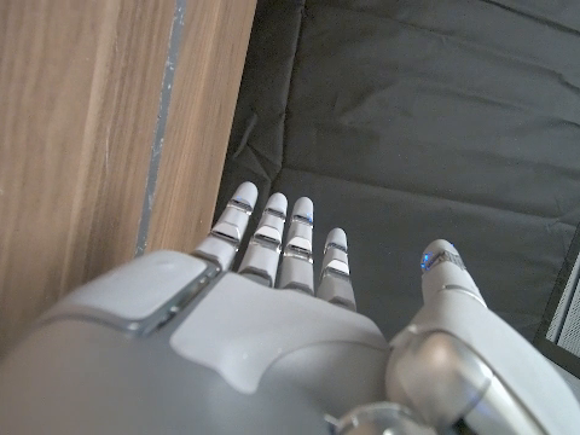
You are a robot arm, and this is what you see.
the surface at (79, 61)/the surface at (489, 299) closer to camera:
surface at (79, 61)
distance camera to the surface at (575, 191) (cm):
54.0
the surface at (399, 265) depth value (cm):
55.2
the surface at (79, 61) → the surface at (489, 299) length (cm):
76.1
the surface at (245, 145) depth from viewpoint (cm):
52.4
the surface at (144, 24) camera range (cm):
21.2
